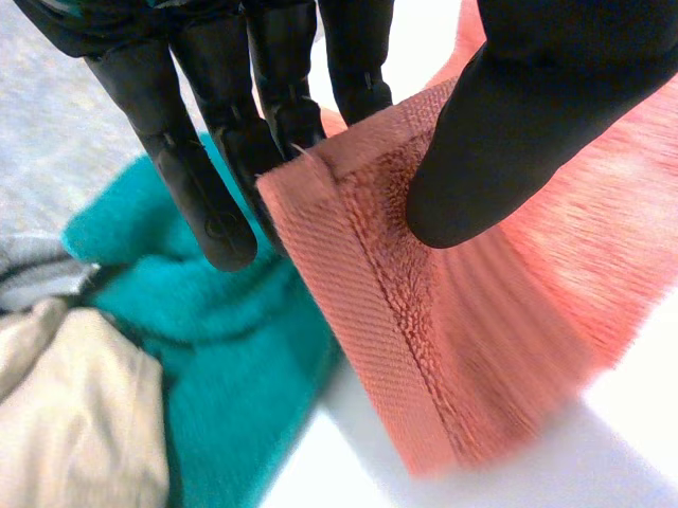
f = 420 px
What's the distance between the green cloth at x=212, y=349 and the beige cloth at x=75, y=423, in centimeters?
about 7.6 cm
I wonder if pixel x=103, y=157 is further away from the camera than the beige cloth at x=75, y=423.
yes
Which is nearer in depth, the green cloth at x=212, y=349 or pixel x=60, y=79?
the green cloth at x=212, y=349
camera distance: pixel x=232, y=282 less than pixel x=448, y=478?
no
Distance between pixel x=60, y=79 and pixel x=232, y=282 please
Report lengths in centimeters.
about 50.6 cm
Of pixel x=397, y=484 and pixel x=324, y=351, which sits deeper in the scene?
pixel x=324, y=351
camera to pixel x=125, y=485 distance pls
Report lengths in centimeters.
about 19.4 cm
